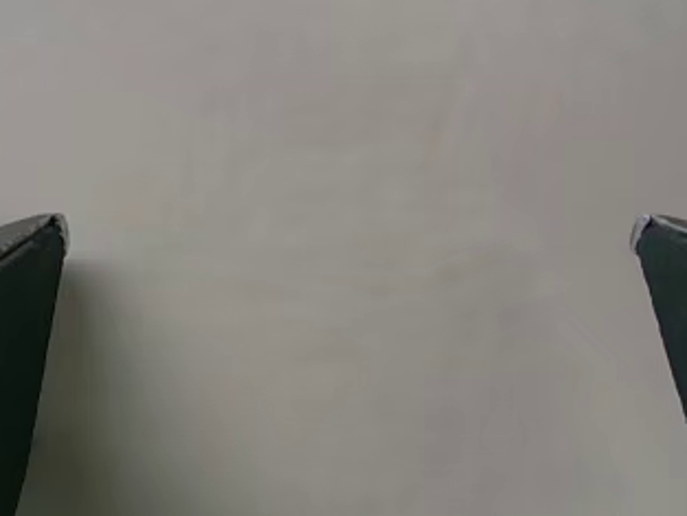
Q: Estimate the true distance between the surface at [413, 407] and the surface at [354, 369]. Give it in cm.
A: They're about 0.8 cm apart.
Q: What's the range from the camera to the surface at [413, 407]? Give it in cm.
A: 10.8 cm, roughly.
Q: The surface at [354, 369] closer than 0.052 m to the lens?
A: No.
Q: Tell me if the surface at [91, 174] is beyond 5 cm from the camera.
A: Yes.
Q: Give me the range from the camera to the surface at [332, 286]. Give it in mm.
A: 113 mm.
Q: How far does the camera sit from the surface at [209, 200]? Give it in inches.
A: It's roughly 4.4 in from the lens.
